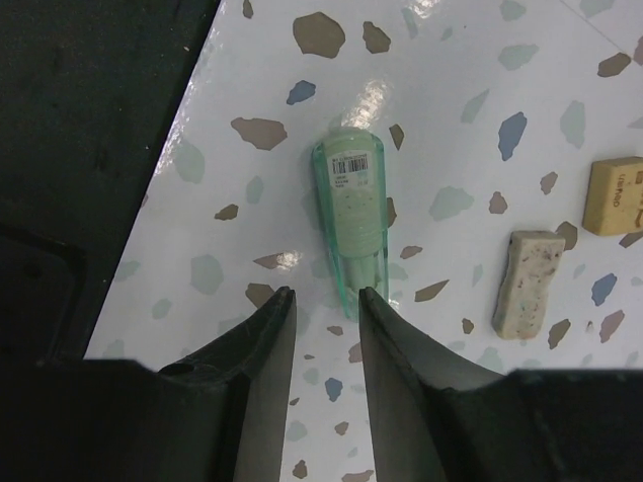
Input: I'm checking: the spot at (360, 417) further than 10 in from the camera? Format: JSON
Output: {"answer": false}
Input: I'm wondering how far the spot at (268, 426) is from the spot at (363, 15). Use inches. Round it. Format: JSON
Output: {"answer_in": 5}
Input: is the spot at (325, 31) more distant from the lens than the spot at (603, 313)
Format: JSON
Output: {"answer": false}
Input: Estimate the camera's range to the spot at (268, 426). Use inches. Round it. Format: JSON
Output: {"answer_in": 4}
Input: what is distance of the spot at (62, 42) to the camera
Use inches. Round it. Format: JSON
Output: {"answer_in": 5}
